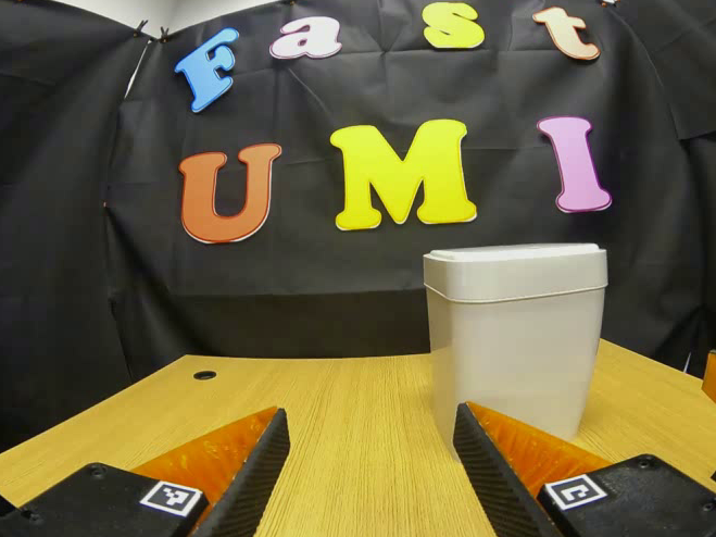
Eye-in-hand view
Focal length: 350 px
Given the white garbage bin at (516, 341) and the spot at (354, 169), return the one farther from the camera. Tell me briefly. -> The spot at (354, 169) is the more distant one.
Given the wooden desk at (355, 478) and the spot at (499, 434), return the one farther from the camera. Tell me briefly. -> The wooden desk at (355, 478) is the more distant one.
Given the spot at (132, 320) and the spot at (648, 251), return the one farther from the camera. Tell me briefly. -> The spot at (132, 320) is the more distant one.
